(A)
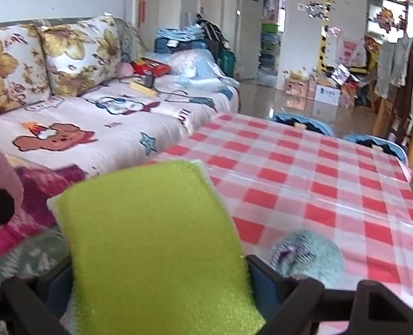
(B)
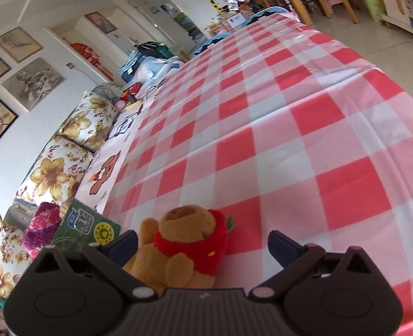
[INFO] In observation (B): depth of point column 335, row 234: 12 cm.
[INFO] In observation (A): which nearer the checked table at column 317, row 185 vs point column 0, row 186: Point column 0, row 186.
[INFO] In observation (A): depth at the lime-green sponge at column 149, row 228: 13 cm.
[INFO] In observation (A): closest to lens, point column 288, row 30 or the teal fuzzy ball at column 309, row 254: The teal fuzzy ball at column 309, row 254.
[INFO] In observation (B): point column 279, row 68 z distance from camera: 30 cm.
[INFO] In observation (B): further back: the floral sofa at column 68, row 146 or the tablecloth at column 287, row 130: The floral sofa.
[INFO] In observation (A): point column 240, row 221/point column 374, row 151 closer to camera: Point column 240, row 221.
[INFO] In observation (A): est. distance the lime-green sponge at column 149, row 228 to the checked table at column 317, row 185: 54 cm.
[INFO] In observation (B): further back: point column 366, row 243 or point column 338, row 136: Point column 338, row 136.
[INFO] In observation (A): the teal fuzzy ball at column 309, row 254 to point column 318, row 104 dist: 369 cm.
